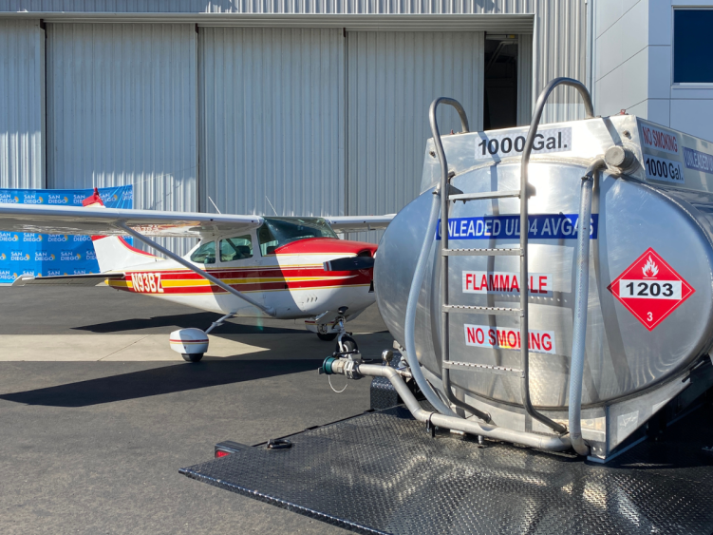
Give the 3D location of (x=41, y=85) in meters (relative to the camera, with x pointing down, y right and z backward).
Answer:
(-5.56, -9.60, -20.74)

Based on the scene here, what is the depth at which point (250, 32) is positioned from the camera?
20283 mm

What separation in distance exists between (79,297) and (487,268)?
56.4 feet

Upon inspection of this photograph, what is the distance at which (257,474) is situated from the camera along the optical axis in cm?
303

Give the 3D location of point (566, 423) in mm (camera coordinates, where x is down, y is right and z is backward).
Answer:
(731, 985, -3094)

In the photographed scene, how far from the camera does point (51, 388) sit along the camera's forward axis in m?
7.71

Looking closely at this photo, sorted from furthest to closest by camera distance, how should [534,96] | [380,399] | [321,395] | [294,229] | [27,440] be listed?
[534,96] → [294,229] → [321,395] → [27,440] → [380,399]

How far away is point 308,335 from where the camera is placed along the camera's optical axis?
38.5 ft

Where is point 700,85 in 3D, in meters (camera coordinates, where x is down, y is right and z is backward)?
(-3.96, 7.50, -14.27)

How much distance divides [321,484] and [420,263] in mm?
1090

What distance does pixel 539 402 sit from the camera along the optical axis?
121 inches

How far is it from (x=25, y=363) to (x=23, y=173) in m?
13.8

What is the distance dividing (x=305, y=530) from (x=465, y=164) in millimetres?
2252

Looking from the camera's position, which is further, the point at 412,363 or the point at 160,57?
the point at 160,57

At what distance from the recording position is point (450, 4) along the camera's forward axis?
1824 cm

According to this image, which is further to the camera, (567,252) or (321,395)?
(321,395)

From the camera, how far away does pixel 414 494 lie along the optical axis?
2.76m

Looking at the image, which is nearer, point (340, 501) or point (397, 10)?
point (340, 501)

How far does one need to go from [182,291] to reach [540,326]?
9.16 meters

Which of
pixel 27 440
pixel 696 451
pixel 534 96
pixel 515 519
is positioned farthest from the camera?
pixel 534 96

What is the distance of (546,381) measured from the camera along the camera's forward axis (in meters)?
3.01

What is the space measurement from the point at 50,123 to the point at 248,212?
670cm

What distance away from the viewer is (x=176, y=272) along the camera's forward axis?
1132 cm
